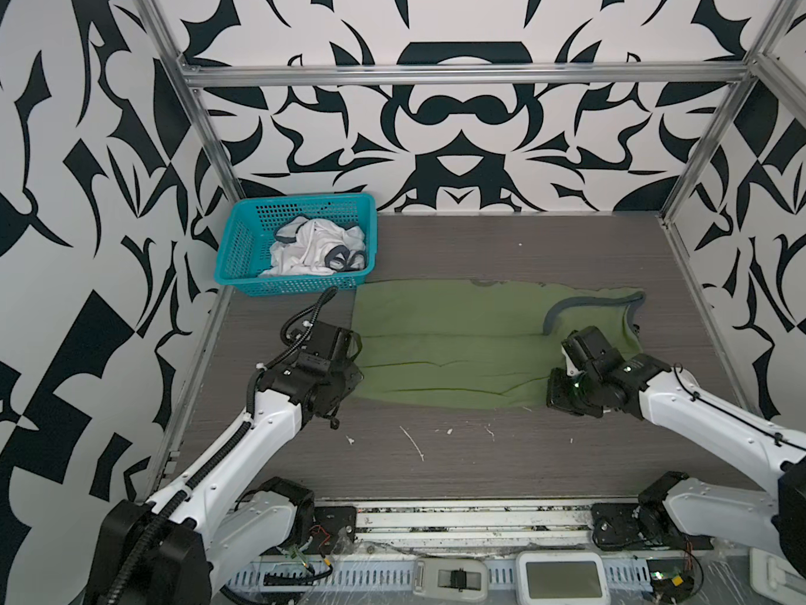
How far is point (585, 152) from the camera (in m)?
1.15
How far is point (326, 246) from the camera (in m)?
0.96
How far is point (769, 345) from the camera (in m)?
0.90
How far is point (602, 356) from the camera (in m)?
0.68
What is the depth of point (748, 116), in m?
1.00
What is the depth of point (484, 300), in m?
1.04
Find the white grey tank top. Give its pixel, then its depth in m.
(302, 245), 1.035 m
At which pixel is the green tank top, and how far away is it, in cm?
(440, 343), 96.2 cm
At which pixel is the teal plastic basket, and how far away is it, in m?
(283, 246), 1.077 m
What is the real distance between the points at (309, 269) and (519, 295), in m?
0.48
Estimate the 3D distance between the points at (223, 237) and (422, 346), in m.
0.54
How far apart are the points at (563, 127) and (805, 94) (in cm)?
45.5
